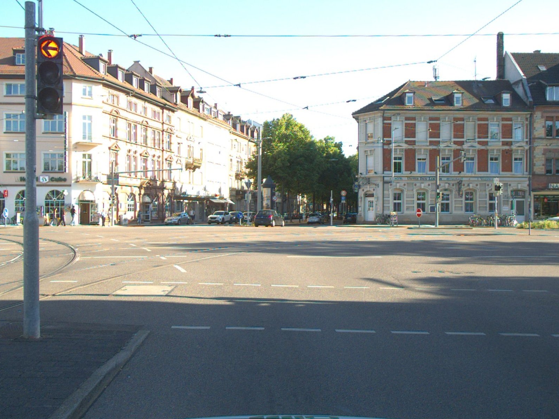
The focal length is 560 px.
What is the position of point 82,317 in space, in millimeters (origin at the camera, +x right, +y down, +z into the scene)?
(-2564, 1343, 7301)

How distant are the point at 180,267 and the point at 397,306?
6.00 metres

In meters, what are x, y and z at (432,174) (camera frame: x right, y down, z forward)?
(15.58, -3.38, 58.13)

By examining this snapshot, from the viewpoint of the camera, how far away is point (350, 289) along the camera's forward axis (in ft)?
34.3

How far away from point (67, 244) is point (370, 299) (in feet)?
50.5

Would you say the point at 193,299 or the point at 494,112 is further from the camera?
the point at 494,112

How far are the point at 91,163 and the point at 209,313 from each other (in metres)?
53.4

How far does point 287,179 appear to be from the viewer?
71.5m

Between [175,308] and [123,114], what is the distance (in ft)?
191

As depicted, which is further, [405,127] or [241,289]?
[405,127]

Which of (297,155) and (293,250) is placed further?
(297,155)

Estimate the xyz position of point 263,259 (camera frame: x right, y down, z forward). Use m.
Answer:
(-0.43, 1.33, 15.78)

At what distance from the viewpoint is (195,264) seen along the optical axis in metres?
14.2

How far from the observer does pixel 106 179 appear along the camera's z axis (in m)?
59.3

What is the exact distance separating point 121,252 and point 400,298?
10335 mm

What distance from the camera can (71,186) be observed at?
2228 inches

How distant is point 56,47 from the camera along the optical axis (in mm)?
6023

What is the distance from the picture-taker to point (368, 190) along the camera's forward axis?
5949cm

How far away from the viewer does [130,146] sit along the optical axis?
64763 mm

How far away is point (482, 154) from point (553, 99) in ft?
30.4

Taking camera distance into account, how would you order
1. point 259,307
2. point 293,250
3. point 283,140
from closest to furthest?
1. point 259,307
2. point 293,250
3. point 283,140

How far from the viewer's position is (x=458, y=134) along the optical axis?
192 feet

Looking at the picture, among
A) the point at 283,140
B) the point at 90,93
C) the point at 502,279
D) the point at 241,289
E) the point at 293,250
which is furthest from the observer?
the point at 283,140
